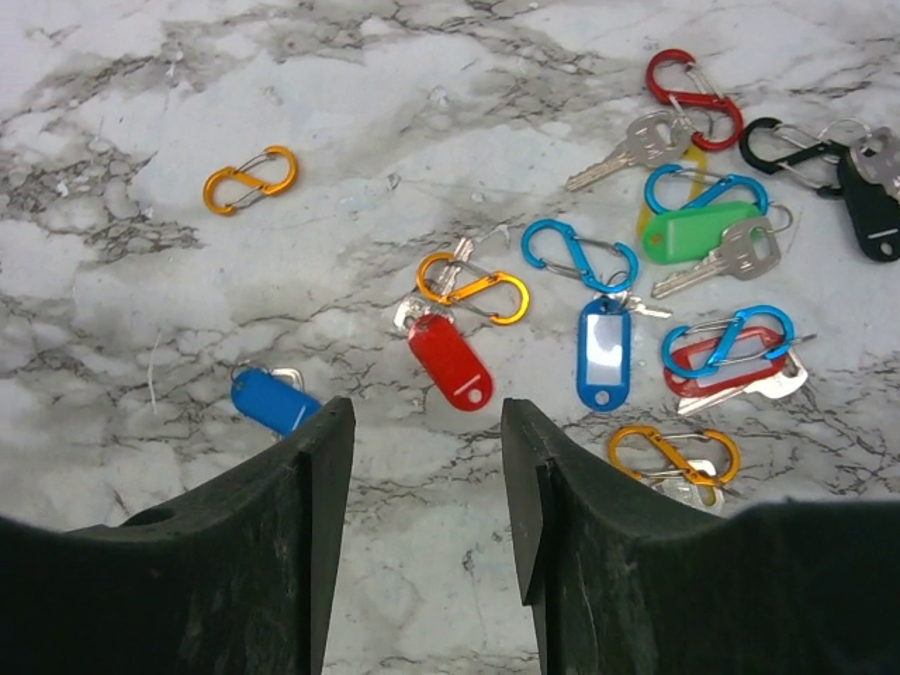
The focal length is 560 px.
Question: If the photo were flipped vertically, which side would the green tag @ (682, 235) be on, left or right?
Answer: right

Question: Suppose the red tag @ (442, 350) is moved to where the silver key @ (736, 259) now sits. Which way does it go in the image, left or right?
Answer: right

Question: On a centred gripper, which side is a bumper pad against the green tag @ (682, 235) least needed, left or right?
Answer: left

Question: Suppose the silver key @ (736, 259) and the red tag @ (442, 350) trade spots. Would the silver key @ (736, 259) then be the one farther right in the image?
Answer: no

